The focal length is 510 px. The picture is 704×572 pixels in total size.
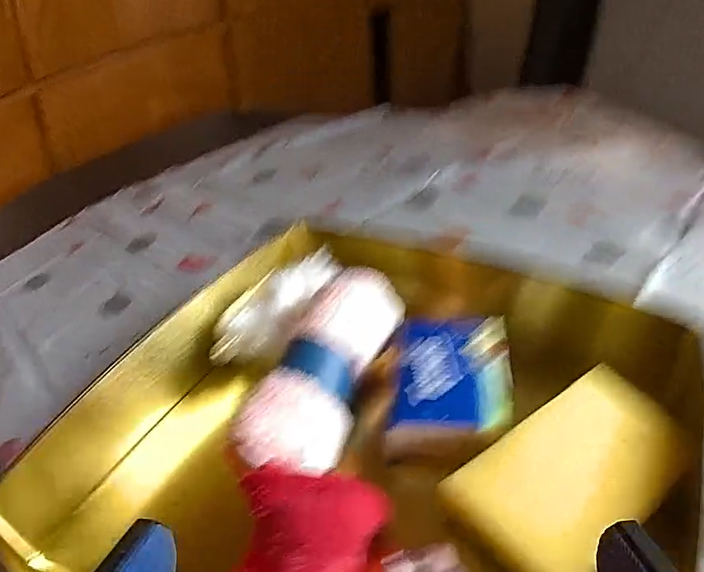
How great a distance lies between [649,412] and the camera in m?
0.203

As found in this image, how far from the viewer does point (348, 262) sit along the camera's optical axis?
1.153 feet

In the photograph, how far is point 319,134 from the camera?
2.280 ft

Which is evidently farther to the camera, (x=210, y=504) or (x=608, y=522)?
(x=210, y=504)

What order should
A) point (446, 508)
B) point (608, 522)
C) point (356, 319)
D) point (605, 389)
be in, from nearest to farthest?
point (608, 522) < point (446, 508) < point (605, 389) < point (356, 319)

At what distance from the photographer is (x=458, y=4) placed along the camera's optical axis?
128.7 centimetres

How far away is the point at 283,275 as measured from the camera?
0.996 ft

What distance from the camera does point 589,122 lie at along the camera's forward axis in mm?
694

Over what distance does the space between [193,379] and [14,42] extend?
75.2cm

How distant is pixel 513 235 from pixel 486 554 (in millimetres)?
295

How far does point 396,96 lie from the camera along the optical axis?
1261 millimetres

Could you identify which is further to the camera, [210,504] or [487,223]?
[487,223]

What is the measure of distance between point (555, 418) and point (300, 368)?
120mm

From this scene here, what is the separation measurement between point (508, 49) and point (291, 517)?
144.8 cm

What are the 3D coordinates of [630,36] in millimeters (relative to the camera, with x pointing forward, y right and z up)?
(799, 520, 514)

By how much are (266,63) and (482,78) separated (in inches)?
27.78

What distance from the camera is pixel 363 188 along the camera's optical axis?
517 mm

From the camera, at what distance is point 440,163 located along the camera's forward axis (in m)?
0.567

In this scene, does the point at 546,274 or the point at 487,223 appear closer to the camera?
the point at 546,274

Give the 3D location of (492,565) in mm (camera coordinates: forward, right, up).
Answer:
(176, 56, -111)

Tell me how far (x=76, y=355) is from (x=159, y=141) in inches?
23.09

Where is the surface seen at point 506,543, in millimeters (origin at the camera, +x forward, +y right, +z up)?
(165, 57, -95)

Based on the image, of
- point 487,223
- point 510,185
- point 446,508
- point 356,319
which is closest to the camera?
point 446,508
